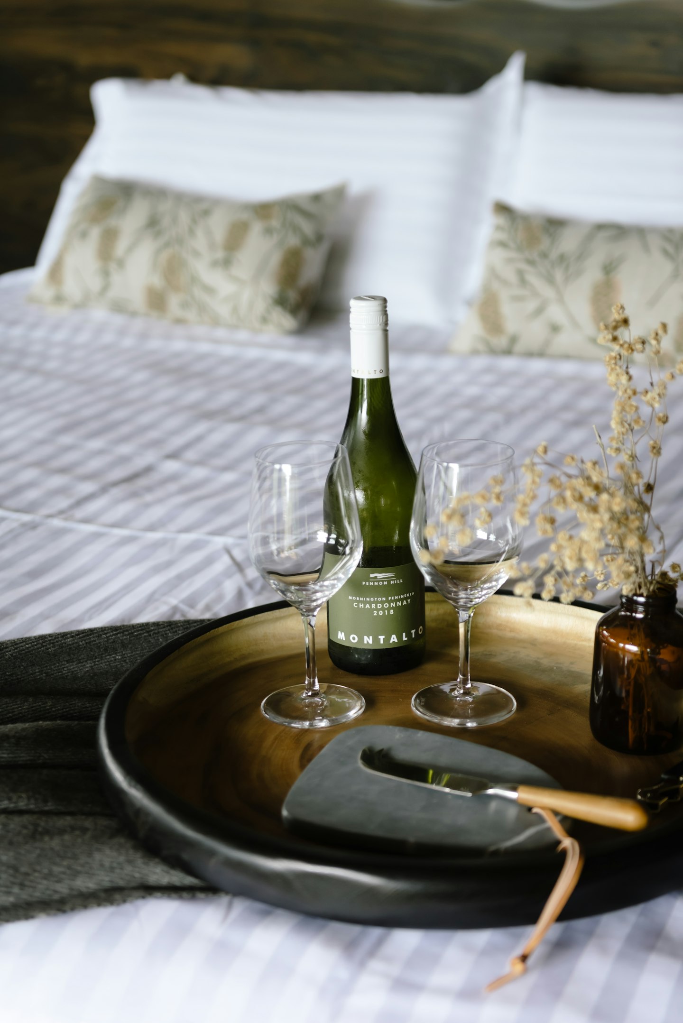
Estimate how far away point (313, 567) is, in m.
0.800
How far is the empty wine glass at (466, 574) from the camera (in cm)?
79.0
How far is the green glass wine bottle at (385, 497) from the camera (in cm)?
88.5
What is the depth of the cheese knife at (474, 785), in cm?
62.7
